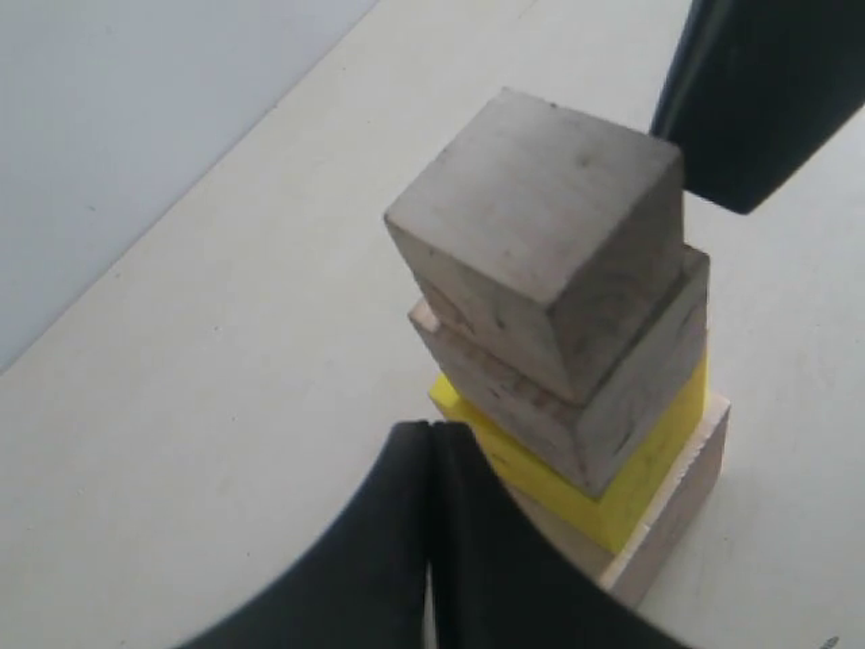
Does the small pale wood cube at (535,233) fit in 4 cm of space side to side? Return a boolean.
false
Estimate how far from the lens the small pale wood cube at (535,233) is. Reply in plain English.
Looks like 11.1 cm.
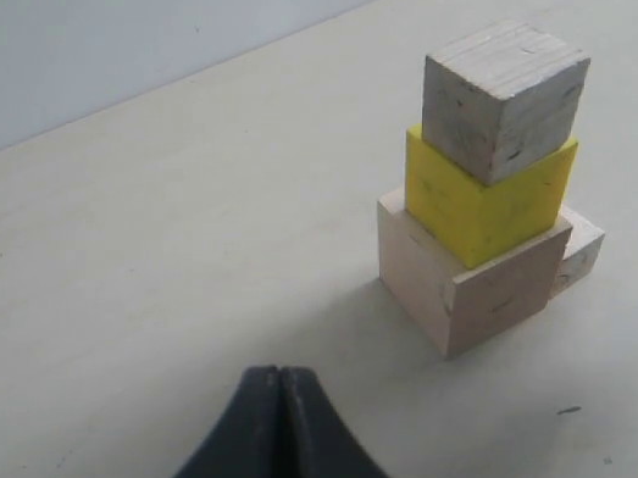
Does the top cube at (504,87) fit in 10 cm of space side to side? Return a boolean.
true
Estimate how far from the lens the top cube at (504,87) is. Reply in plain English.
Looks like 25.3 cm.
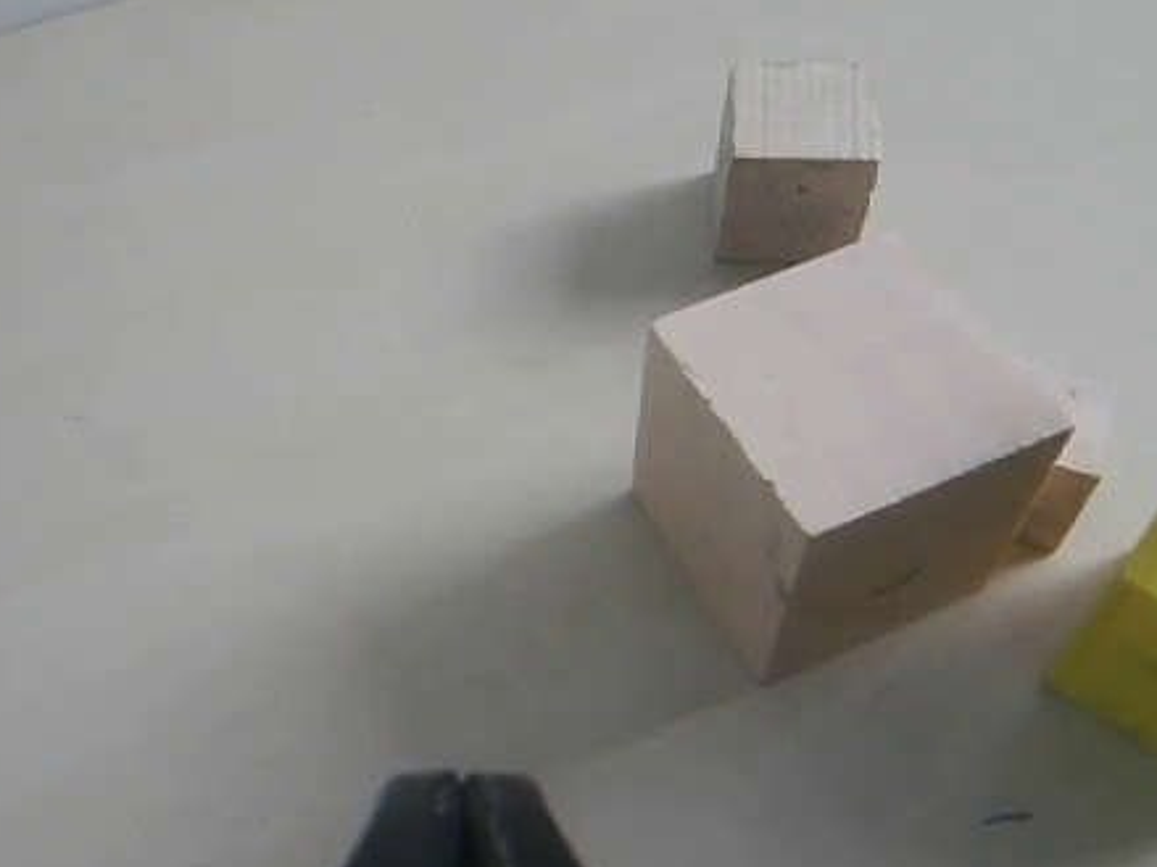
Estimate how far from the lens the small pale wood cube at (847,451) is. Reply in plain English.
Looks like 32.8 cm.
